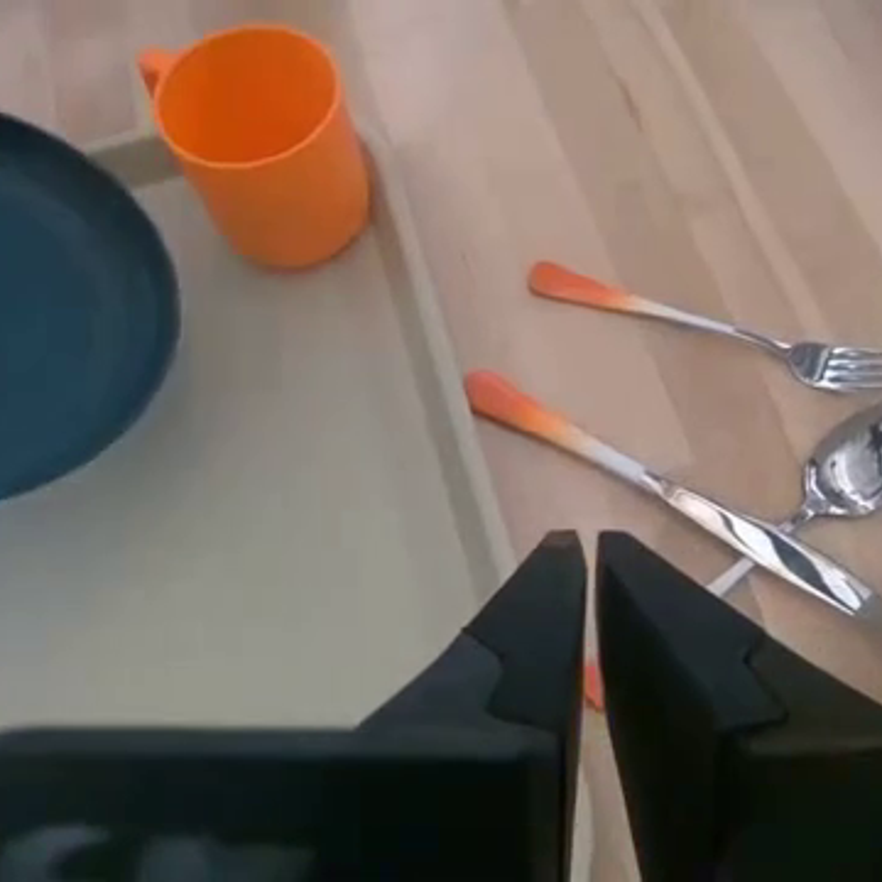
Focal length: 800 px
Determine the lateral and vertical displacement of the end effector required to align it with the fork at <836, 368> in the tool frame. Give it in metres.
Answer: Right: 0.149 m and down: 0.051 m.
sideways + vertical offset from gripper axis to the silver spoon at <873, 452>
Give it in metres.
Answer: Right: 0.152 m and down: 0.078 m.
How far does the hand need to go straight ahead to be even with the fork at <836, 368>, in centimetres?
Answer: Roughly 29.0 cm.
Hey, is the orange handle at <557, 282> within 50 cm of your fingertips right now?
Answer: Yep.
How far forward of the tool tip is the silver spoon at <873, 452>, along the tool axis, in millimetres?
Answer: Roughly 243 mm.
